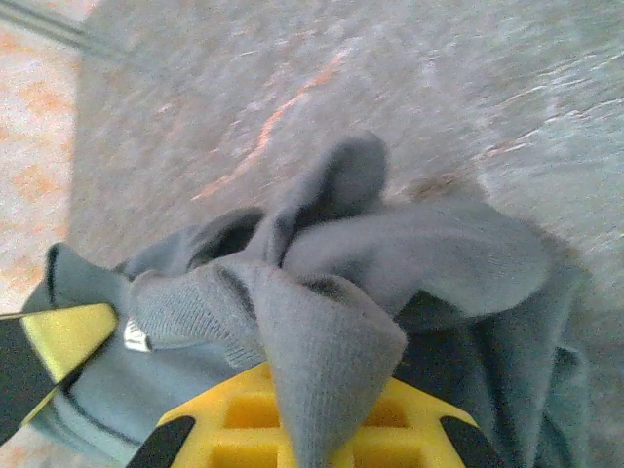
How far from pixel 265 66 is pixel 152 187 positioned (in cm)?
18.5

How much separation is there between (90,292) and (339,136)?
16.8 cm

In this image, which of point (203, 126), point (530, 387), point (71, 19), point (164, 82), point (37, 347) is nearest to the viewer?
point (530, 387)

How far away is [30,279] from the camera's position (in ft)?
1.972

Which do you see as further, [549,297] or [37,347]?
[37,347]

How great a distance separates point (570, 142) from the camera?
0.149 m

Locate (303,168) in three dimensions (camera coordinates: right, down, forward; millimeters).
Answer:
(-8, -40, 245)

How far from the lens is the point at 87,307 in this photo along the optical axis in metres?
0.201

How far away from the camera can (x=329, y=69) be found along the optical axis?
0.237 metres

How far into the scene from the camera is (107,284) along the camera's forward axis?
8.36 inches

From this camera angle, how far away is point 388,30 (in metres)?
0.210

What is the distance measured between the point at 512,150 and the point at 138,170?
373mm

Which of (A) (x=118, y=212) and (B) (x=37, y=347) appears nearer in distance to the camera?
(B) (x=37, y=347)

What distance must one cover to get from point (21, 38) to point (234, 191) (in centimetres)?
57.3

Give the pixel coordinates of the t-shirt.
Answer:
(409,253)

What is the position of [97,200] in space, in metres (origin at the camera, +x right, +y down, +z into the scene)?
(-0.281, -0.039, 0.487)

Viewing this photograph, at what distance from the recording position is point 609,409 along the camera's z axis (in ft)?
0.442

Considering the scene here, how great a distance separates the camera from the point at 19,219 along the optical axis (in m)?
0.591
